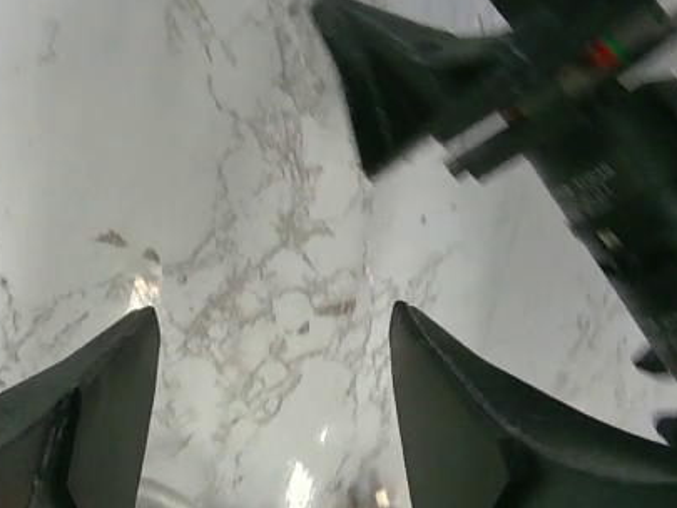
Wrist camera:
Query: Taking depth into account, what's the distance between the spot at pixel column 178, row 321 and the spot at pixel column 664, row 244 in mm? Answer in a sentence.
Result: From the spot at pixel column 178, row 321 to the spot at pixel column 664, row 244 it is 204 mm.
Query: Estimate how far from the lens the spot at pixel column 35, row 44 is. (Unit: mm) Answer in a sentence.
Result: The distance between the lens and the spot at pixel column 35, row 44 is 254 mm.
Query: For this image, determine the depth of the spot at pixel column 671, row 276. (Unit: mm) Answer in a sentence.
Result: The spot at pixel column 671, row 276 lies at roughly 231 mm from the camera.
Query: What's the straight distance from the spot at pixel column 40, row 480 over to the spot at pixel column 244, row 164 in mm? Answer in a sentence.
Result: The spot at pixel column 244, row 164 lies at a distance from the spot at pixel column 40, row 480 of about 248 mm.
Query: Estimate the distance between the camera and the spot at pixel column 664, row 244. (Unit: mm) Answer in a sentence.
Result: The spot at pixel column 664, row 244 is at a depth of 229 mm.
